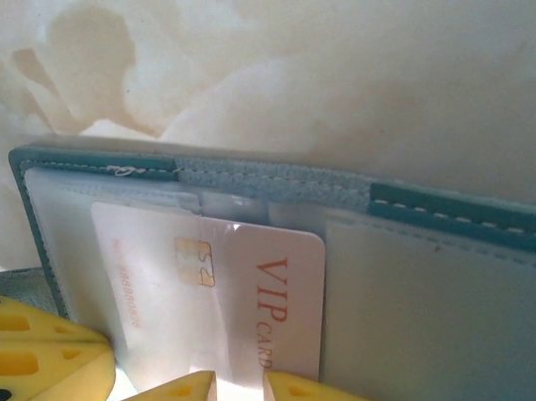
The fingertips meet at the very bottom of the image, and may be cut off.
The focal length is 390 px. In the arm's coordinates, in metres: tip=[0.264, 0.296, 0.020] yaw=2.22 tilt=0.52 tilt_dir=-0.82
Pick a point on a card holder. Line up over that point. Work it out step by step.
Card holder: at (441, 304)
Where the gripper would land: (249, 379)
Error right in the picture: about 0.035 m
Error up in the picture: about 0.033 m
Picture right, in the arm's axes = (cos(yaw), sin(yaw)) = (cos(2.22), sin(2.22)) = (-0.605, 0.797)
Picture up, in the arm's axes = (-sin(yaw), cos(yaw)) = (-0.797, -0.605)
Move = error right * picture right + error up * picture up = 0.035 * (-0.605, 0.797) + 0.033 * (-0.797, -0.605) = (-0.047, 0.008) m
Goal = tip + move = (0.264, 0.296) + (-0.047, 0.008) = (0.217, 0.304) m
Distance to move = sqrt((-0.047)^2 + 0.008^2) = 0.048 m
Already lined up (within 0.02 m)? 0.048 >= 0.02, so no
